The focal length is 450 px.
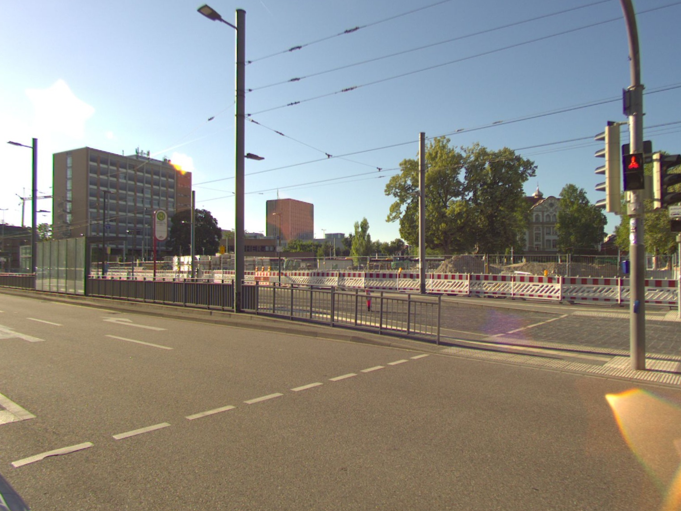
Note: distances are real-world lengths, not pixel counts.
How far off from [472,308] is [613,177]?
35.0ft

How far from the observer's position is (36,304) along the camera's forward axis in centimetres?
2282

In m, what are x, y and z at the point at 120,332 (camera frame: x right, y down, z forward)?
(-5.79, 1.97, 11.76)

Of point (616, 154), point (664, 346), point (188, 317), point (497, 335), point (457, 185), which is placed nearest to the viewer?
point (616, 154)

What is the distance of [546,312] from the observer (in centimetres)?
1604

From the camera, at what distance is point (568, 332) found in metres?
11.6

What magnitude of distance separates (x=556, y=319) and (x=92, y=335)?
1390 centimetres

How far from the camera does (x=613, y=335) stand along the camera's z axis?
11.3 metres

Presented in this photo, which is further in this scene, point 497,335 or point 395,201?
point 395,201

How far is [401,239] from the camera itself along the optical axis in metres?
69.8

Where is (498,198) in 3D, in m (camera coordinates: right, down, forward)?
(22.44, -7.94, 63.11)

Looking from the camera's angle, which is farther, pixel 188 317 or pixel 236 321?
pixel 188 317

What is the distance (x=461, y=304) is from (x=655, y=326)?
23.0 ft

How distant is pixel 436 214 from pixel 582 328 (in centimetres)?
5262

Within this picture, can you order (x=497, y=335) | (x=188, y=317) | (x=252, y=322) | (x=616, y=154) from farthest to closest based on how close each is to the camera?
1. (x=188, y=317)
2. (x=252, y=322)
3. (x=497, y=335)
4. (x=616, y=154)

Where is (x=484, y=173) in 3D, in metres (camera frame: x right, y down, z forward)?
(21.43, -11.86, 66.51)

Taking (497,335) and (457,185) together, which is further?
(457,185)

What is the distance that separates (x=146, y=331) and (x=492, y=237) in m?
58.8

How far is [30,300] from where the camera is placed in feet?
81.2

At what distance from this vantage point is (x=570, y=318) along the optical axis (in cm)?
1484

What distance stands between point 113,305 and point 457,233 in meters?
54.3

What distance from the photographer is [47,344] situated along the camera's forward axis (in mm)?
9709

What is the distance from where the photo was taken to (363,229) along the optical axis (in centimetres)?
5992
